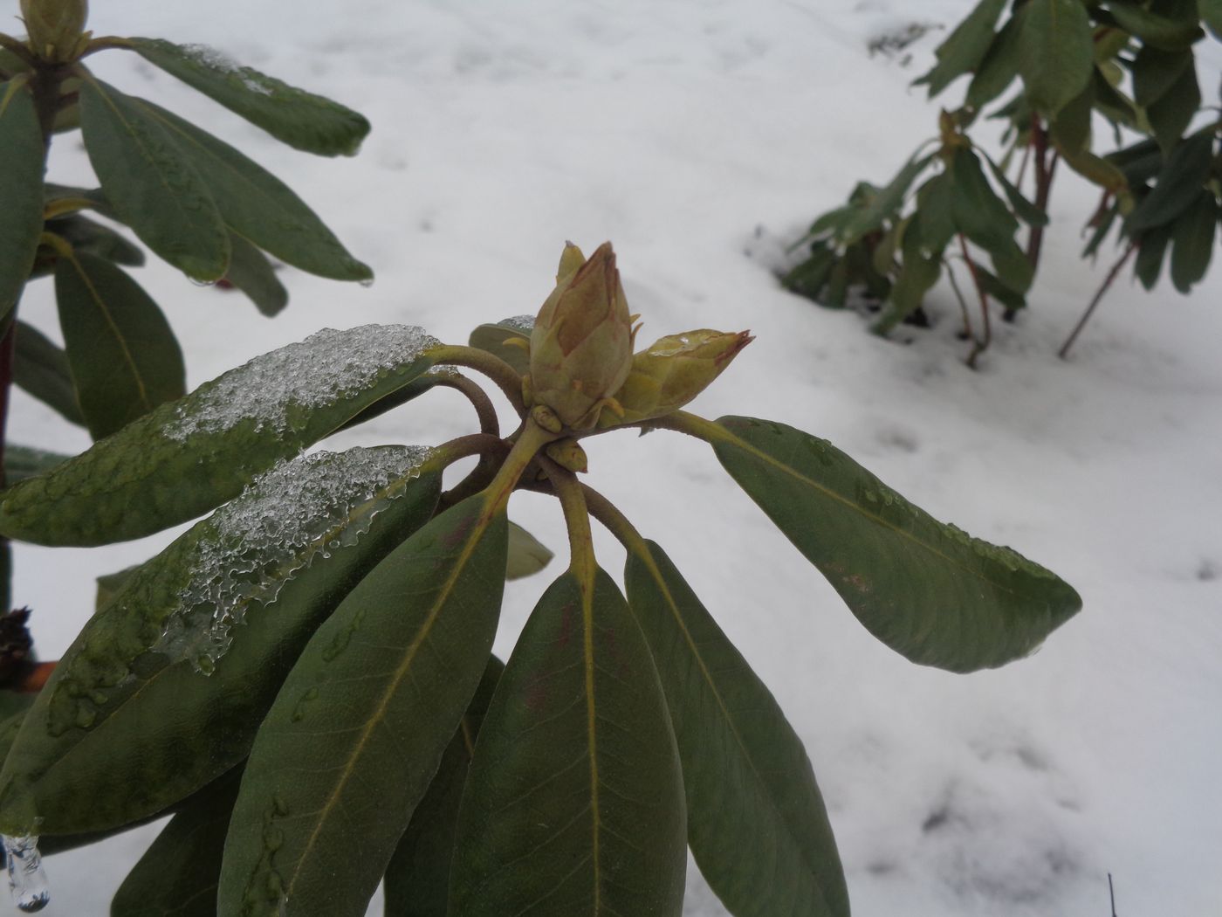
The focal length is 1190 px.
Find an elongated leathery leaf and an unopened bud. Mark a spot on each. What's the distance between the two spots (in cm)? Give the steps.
Elongated leathery leaf: at (894, 553), depth: about 25.2 cm
Unopened bud: at (580, 338), depth: about 23.4 cm
Gap in the image plane: about 7.9 cm
Depth gap = 25.2 - 23.4 = 1.8 cm
Straight-line distance = sqrt(gap in the image plane^2 + depth gap^2) = sqrt(7.9^2 + 1.8^2) = 8.1 cm
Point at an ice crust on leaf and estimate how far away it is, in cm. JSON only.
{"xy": [299, 376], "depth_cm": 25.1}
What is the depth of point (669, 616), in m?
0.258
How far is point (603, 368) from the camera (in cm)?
23.5
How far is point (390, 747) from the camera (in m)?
0.211
